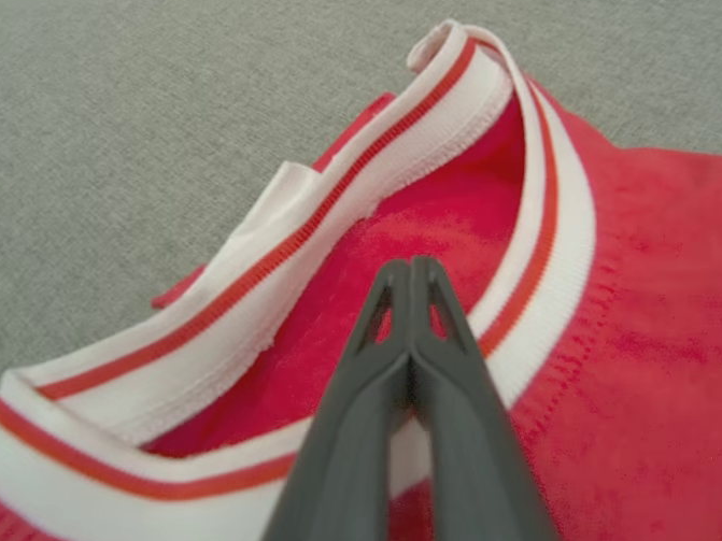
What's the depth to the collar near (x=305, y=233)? About 11.9 centimeters
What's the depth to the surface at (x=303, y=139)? About 18.5 centimeters
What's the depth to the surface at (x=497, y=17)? About 20.4 centimeters
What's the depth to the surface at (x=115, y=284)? About 17.2 centimeters
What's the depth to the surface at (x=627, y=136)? About 15.6 centimeters
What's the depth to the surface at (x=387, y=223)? About 12.8 centimeters
